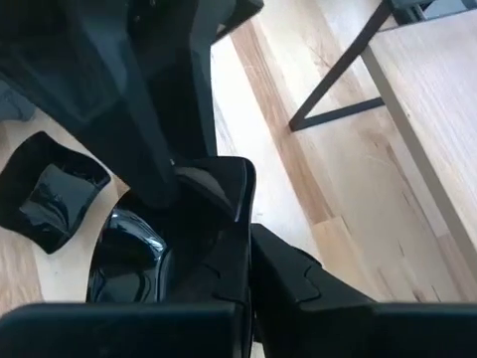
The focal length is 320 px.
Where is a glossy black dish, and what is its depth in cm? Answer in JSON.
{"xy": [36, 200], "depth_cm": 29.8}
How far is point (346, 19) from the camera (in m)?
0.41
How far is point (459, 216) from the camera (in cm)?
19.4
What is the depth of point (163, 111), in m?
0.13
